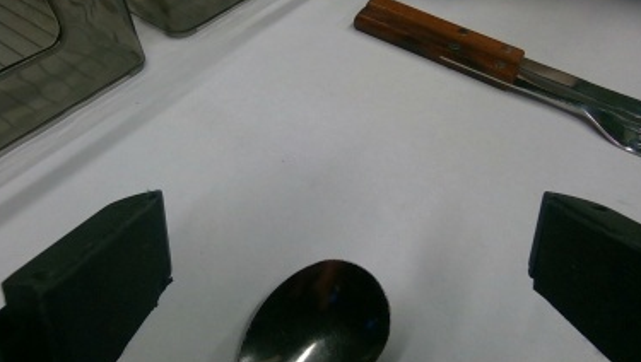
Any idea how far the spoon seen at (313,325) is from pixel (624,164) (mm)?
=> ~169 millimetres
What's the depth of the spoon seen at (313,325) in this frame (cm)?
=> 11.2 centimetres, roughly.
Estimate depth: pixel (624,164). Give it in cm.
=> It's 17.8 centimetres away.
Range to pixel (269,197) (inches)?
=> Roughly 6.1 inches from the viewpoint.
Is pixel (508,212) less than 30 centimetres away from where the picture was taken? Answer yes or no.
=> Yes.
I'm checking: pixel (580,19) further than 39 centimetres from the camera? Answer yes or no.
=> No.
